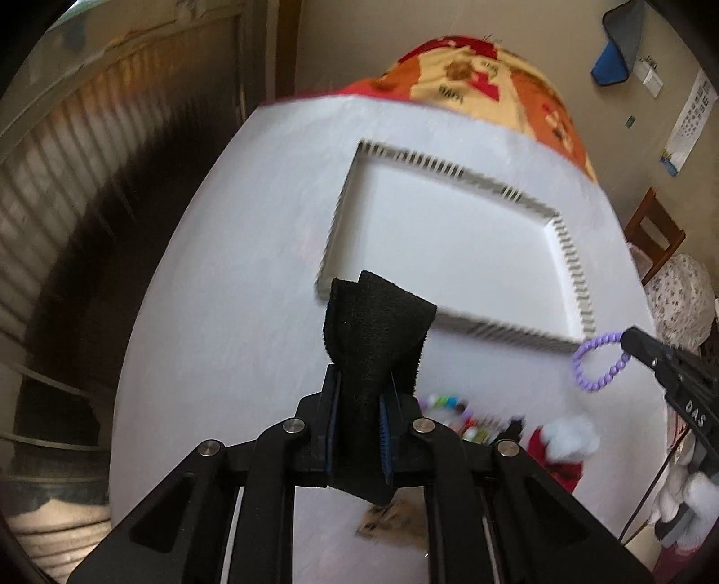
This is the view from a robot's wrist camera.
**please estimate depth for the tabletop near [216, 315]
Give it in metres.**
Close to 0.219 metres.

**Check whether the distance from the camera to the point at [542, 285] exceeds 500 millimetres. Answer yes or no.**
No.

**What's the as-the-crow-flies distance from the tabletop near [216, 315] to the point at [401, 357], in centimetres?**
~18.2 centimetres

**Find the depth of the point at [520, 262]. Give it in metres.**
That's 0.313 metres.

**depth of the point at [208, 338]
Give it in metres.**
It's about 0.208 metres away.

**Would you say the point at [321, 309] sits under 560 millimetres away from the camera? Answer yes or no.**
Yes.

